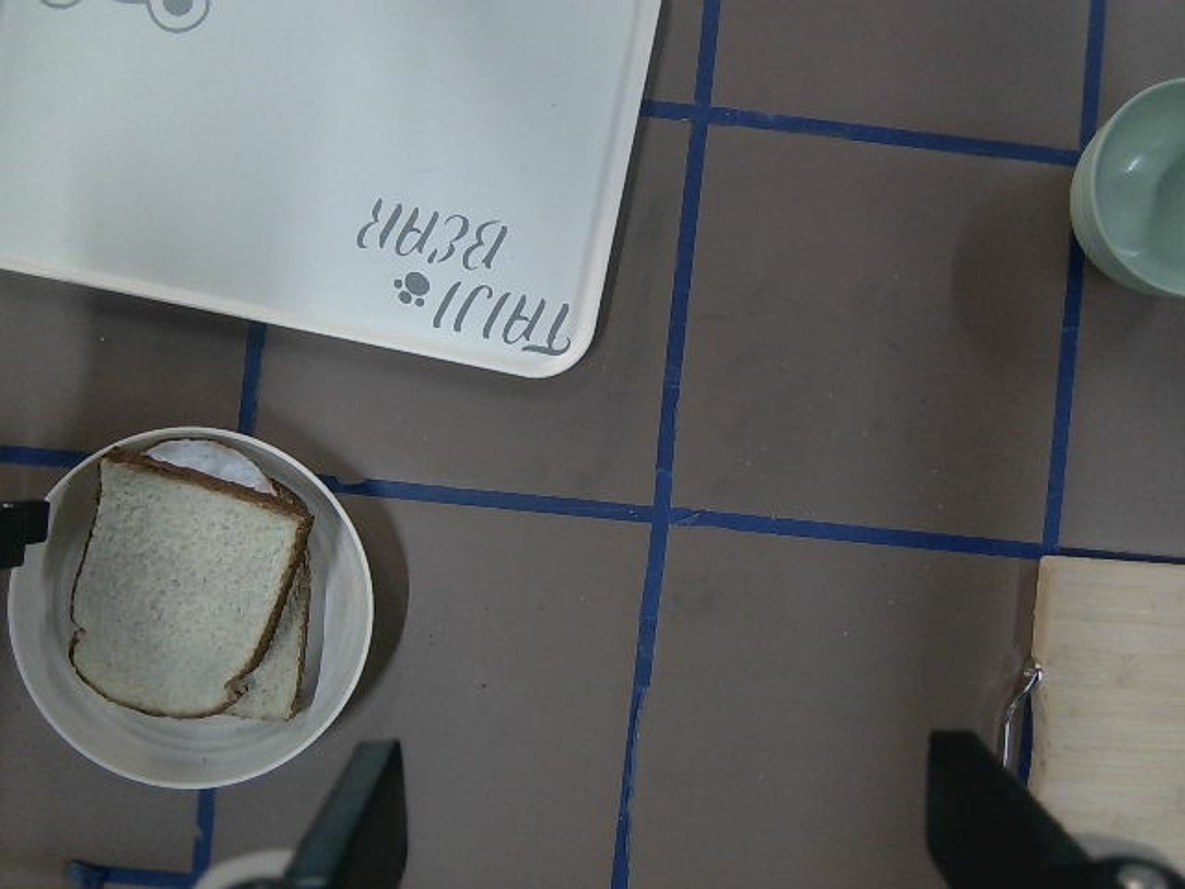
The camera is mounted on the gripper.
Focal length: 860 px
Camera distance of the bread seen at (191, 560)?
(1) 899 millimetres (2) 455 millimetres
2
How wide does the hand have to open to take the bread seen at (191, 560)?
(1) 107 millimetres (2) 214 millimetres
1
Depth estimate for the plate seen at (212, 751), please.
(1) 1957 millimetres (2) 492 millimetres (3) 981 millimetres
2
